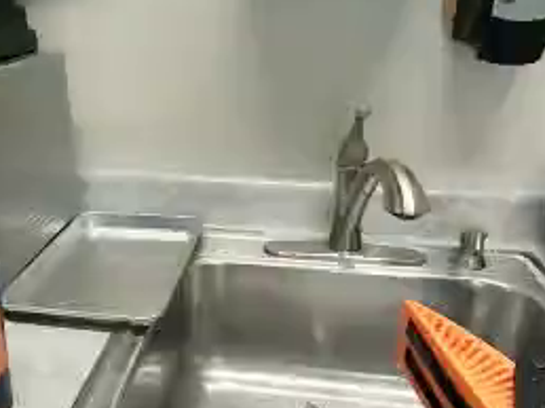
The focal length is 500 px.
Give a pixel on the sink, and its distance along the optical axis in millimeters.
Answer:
(317, 320), 821 millimeters

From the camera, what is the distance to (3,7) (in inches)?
25.19

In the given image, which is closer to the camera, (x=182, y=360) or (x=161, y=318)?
(x=161, y=318)

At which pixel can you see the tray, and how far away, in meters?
(106,267), 0.745 meters

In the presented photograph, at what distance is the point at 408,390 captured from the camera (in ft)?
2.689

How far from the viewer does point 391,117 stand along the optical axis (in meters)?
0.877

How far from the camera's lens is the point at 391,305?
2.664 feet

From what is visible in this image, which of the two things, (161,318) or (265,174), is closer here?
(161,318)

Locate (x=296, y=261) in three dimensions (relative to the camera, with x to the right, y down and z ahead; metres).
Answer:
(0.035, 0.092, 0.813)

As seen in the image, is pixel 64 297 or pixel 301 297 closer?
pixel 64 297

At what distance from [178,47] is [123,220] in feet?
1.038

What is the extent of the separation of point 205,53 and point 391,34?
297 millimetres

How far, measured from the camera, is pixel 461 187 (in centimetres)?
91.0

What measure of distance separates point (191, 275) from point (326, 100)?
0.368 meters

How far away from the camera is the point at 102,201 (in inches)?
35.80

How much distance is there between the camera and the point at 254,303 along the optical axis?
0.817 m

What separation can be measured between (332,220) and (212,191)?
0.715ft

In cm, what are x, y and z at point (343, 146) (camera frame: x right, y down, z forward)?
(10.4, -8.5, 79.3)

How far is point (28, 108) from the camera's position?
2.226ft
